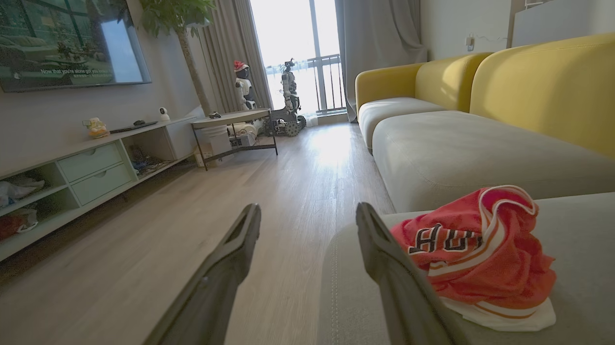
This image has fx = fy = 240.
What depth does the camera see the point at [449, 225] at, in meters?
0.27 meters

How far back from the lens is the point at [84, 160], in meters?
1.47 meters

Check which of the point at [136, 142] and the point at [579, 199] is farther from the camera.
the point at [136, 142]

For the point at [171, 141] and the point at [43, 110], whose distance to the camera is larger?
the point at [171, 141]

